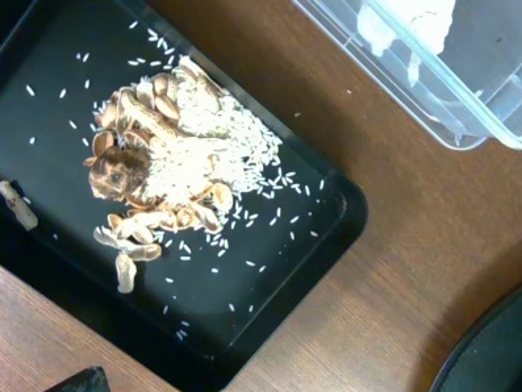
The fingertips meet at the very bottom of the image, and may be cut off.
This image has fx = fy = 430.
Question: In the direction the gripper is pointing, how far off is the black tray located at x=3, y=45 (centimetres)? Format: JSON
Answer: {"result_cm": 23.7}

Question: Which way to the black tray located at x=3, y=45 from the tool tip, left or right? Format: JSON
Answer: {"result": "left"}

